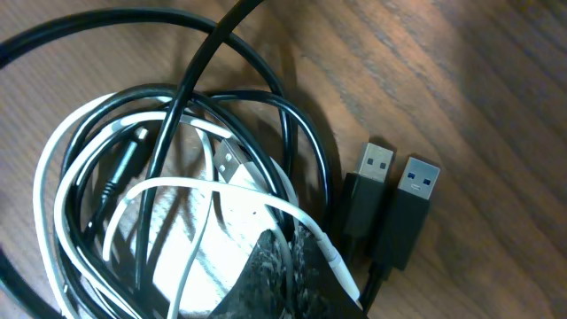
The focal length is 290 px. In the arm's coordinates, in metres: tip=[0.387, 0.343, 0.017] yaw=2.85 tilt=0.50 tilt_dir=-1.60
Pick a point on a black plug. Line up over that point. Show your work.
Black plug: pixel (392, 245)
Where the gripper would land: (280, 263)
Gap right in the picture ≈ 0.038 m
Gap up in the picture ≈ 0.004 m
Picture right, in the arm's axes = (cos(yaw), sin(yaw)) = (cos(2.85), sin(2.85)) = (-0.958, 0.287)
Picture up, in the arm's axes = (-sin(yaw), cos(yaw)) = (-0.287, -0.958)
Move = gap right × picture right + gap up × picture up = 0.038 × (-0.958, 0.287) + 0.004 × (-0.287, -0.958) = (-0.038, 0.007) m
Target = tip + move = (0.387, 0.343) + (-0.038, 0.007) = (0.349, 0.350) m
Length of the move = √((-0.038)² + 0.007²) = 0.039 m
Lined up before moving (within 0.02 m)? 0.039 ≥ 0.02, so no
